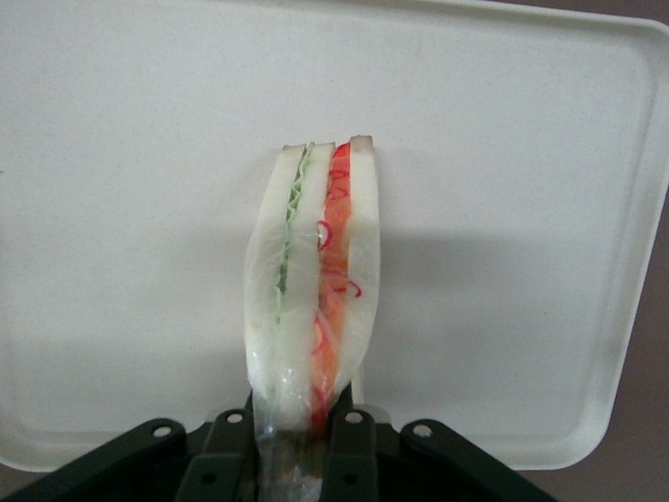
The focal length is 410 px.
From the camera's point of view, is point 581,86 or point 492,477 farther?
point 581,86

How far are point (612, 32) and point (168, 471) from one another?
0.28 m

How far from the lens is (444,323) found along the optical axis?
242 millimetres

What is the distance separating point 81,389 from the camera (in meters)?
0.23

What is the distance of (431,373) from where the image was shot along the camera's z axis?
24.9 cm

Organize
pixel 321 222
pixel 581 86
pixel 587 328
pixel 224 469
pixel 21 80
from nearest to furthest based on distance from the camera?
pixel 224 469
pixel 321 222
pixel 21 80
pixel 581 86
pixel 587 328

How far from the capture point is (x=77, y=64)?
196mm

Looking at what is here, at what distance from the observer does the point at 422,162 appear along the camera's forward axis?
0.721 ft

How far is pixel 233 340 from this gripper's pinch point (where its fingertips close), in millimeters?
85

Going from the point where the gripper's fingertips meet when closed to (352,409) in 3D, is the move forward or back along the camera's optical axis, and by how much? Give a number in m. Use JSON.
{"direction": "back", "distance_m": 0.042}

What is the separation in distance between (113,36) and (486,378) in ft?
0.91

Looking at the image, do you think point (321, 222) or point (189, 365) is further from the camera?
point (189, 365)

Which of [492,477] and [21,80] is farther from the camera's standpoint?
[21,80]

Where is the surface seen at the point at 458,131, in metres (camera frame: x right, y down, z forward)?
(0.065, -0.067, 0.217)

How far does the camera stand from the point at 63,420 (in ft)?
0.78

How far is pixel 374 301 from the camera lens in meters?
0.14

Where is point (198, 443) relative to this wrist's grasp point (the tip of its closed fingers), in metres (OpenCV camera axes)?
(-0.027, 0.000, -0.052)

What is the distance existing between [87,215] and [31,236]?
1.23 inches

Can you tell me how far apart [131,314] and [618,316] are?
0.29 meters

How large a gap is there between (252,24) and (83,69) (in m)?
0.09

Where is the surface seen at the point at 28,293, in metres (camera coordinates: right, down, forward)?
(-0.167, 0.020, 0.219)

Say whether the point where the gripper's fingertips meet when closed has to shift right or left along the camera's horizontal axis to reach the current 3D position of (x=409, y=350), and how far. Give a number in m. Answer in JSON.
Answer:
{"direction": "right", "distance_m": 0.055}

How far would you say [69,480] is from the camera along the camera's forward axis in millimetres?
91

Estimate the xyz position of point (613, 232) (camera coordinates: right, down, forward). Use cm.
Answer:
(16.3, -1.4, 23.8)

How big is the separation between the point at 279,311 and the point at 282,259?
0.02 m

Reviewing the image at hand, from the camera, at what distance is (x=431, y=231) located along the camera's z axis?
0.23m

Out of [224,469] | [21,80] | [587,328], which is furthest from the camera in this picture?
[587,328]
